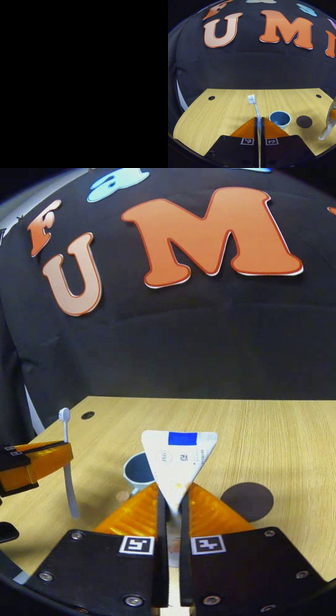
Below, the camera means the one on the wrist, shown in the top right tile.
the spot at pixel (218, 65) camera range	53 centimetres
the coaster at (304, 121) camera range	28 centimetres
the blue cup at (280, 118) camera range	27 centimetres
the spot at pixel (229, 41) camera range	42 centimetres
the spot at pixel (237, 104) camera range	47 centimetres
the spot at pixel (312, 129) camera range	21 centimetres
